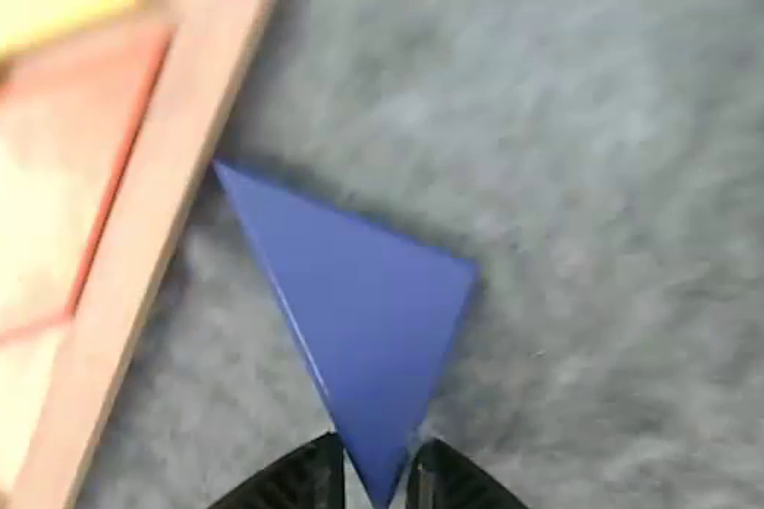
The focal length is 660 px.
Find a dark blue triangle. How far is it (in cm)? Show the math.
Pixel: (354, 314)
Opposite edges: (296, 339), (467, 259)
Size in the image = sqrt((467 - 296)^2 + (339 - 259)^2) = 189 px
True size: about 3.3 cm
Distance from the camera = focal length * true size / size in the image = 660 * 3.3 / 189 = 11.5 cm
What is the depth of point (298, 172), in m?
0.120
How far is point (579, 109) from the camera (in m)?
0.116
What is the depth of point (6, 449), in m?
0.136
